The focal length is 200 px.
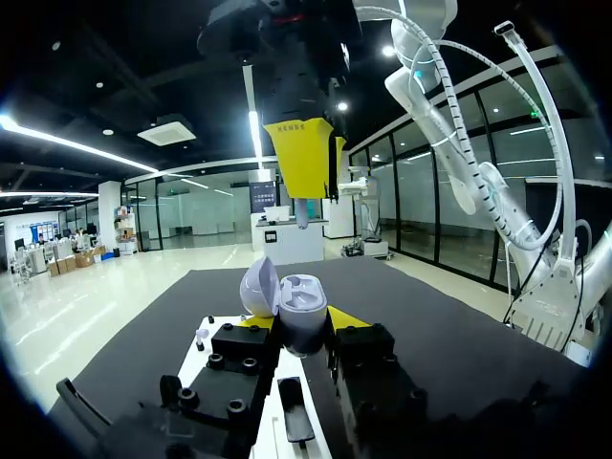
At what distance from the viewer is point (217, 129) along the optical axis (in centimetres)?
317.8

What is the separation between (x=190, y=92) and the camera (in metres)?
1.907

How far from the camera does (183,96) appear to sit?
6.328 ft

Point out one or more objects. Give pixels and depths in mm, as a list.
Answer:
- open case (295, 306): 103 mm
- small white earbud (301, 213): 112 mm

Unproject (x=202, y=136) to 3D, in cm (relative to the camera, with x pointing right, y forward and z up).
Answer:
(-211.3, 326.4, 191.9)

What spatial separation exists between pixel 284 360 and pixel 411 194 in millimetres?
3197

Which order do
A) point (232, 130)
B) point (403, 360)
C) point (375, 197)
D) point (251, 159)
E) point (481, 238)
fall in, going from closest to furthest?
point (403, 360), point (481, 238), point (375, 197), point (232, 130), point (251, 159)

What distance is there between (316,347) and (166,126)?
3553mm

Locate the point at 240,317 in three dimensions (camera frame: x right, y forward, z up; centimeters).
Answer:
(-11.9, 31.7, -14.9)

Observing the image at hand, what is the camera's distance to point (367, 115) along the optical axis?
118.97 inches

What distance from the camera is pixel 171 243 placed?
4.422m

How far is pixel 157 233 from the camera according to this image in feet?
14.286

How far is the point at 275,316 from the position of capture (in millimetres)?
103

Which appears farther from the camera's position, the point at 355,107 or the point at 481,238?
the point at 355,107

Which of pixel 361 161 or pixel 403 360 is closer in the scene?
pixel 403 360

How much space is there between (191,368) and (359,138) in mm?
4593

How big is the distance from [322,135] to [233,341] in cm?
9.2

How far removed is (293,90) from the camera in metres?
0.064
